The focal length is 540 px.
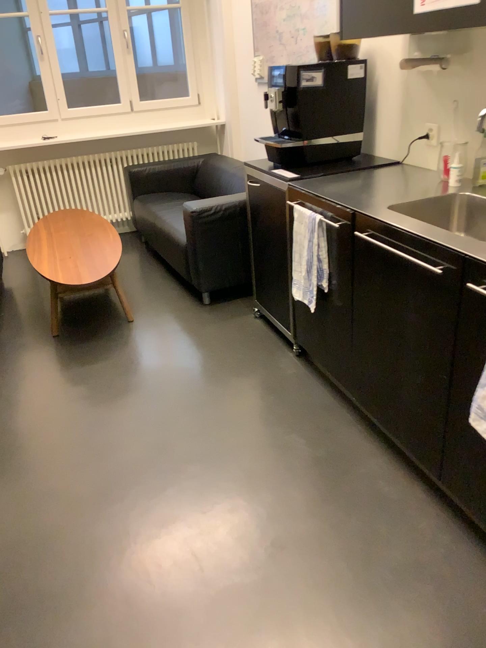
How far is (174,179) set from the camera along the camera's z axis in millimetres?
4590

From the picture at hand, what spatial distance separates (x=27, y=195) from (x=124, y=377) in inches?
101

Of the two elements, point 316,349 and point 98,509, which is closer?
point 98,509

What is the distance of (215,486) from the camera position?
1.97 m

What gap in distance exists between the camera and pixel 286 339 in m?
2.94

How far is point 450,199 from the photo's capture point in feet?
6.80

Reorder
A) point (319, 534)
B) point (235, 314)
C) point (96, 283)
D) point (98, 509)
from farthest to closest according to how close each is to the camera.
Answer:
point (235, 314)
point (96, 283)
point (98, 509)
point (319, 534)

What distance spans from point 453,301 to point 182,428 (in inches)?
49.7

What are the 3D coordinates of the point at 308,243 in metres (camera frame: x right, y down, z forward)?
(0.28, -0.31, 2.28)

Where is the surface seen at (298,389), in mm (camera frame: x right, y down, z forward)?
(264, 339, 2508)

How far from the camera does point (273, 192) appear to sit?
102 inches

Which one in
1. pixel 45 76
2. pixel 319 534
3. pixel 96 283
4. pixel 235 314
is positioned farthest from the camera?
pixel 45 76

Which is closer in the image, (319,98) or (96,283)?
(319,98)

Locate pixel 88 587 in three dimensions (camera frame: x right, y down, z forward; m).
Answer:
(-0.46, 0.81, 1.62)

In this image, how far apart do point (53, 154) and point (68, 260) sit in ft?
5.60

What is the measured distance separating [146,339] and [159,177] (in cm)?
197

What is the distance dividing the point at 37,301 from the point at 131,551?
95.0 inches

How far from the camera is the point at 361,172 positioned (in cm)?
256

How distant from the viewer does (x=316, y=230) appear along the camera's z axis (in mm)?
2193

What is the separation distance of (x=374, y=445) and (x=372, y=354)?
37 centimetres

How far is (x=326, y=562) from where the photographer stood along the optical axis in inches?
64.7

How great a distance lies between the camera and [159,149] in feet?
16.1

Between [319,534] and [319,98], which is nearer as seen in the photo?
[319,534]
